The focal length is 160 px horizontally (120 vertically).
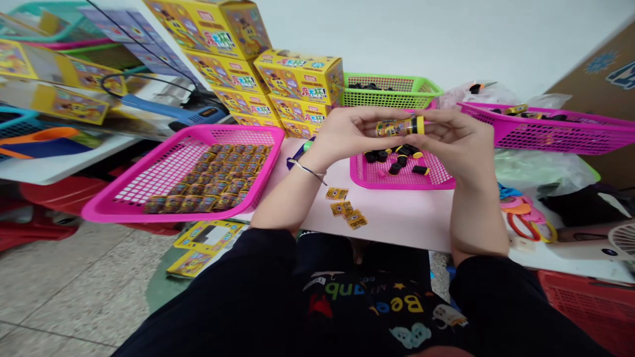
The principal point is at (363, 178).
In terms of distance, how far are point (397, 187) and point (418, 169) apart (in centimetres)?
16.6

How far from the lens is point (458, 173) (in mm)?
203

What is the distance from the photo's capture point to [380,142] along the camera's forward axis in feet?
0.622

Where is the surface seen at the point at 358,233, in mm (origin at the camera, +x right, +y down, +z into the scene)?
(-11, 164, 356)

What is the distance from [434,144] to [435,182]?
11.68 inches

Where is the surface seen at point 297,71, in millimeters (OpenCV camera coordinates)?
(-136, -294, 327)

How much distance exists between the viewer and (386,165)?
487 millimetres

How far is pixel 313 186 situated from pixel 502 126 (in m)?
0.405

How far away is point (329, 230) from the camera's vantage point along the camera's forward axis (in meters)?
0.359

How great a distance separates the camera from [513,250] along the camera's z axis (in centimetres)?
35.4

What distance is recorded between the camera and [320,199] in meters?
0.405

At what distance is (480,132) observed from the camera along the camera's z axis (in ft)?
0.579

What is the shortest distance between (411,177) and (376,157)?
0.133 metres

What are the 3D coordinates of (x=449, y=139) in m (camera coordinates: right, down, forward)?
(0.117, -0.070, 0.214)

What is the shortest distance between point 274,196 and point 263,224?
7.0cm

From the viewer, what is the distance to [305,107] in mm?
419

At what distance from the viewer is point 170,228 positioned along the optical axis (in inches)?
40.72

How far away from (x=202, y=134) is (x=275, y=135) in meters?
0.210
